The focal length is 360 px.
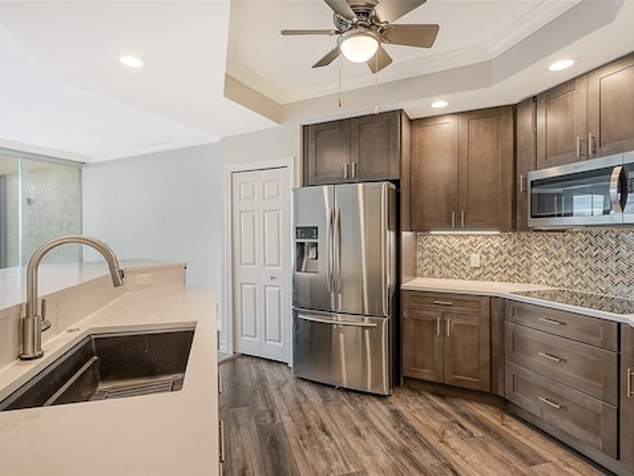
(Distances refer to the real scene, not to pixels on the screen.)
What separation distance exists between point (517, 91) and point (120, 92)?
2.99 m

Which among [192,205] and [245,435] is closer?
[245,435]

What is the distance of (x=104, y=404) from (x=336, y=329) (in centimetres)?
233

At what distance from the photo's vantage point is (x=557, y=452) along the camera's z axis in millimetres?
2182

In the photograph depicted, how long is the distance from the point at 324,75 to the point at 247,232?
1748 millimetres

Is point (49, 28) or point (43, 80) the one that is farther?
point (43, 80)

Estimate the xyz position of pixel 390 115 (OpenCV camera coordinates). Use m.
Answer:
(0.63, -1.06, 3.12)

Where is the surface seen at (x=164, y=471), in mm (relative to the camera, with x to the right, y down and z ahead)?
(-267, 408, 637)

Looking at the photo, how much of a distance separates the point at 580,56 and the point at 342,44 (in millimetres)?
1481

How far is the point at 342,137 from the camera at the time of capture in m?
3.36

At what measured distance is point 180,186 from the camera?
15.8 feet

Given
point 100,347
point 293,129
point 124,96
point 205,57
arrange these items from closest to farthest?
point 100,347 → point 205,57 → point 124,96 → point 293,129

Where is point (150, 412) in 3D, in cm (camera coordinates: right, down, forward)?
(-38, 40, 83)

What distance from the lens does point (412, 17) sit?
2248 millimetres

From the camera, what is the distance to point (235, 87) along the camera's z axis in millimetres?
3017

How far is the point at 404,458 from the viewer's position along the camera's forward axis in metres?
2.13

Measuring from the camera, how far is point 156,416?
810 mm

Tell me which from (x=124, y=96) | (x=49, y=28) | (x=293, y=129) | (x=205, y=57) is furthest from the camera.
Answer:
(x=293, y=129)

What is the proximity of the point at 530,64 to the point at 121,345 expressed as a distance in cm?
279

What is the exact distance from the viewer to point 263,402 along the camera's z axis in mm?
2861

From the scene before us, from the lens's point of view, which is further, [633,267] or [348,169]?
[348,169]

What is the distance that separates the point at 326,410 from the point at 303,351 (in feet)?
1.99

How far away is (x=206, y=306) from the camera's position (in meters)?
1.97
